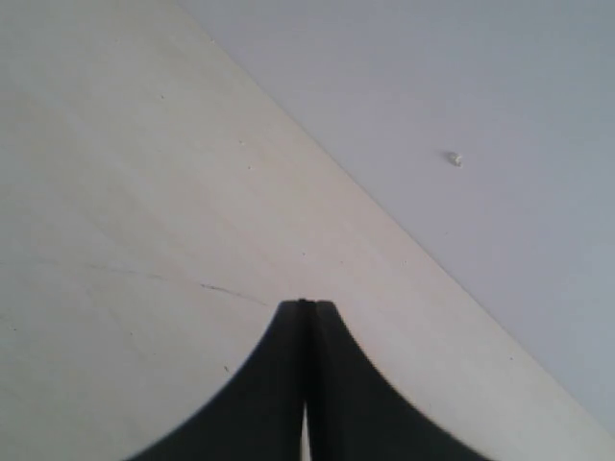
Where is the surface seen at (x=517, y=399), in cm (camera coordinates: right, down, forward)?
(26.7, 24.0, 60.3)

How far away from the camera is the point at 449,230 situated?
26.75 inches

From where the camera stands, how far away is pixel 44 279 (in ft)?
0.916

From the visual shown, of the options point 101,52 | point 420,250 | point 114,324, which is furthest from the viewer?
point 420,250

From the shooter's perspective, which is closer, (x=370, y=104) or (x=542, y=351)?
(x=370, y=104)

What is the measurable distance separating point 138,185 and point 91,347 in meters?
0.143

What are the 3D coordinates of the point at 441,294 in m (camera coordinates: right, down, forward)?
(0.184, 0.116, 0.642)

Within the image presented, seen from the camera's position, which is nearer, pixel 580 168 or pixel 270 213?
pixel 270 213

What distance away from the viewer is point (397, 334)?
0.502 m

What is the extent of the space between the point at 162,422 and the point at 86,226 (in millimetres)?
137

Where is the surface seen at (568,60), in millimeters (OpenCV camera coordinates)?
(286, -162, 521)

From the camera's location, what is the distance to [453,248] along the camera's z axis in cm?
69.3

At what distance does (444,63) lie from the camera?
563mm

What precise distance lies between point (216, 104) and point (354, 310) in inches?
10.92

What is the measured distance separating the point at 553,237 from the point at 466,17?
312 mm

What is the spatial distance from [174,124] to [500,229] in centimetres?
45.3

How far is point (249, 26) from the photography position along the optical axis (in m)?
0.615

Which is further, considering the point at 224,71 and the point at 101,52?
the point at 224,71

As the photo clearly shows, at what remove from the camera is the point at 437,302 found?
0.618 meters

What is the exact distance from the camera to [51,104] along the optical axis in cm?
37.0

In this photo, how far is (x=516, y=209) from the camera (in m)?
0.632

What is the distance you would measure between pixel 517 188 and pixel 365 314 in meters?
0.284

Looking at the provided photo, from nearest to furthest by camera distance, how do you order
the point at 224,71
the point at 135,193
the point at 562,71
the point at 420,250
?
the point at 135,193
the point at 562,71
the point at 224,71
the point at 420,250
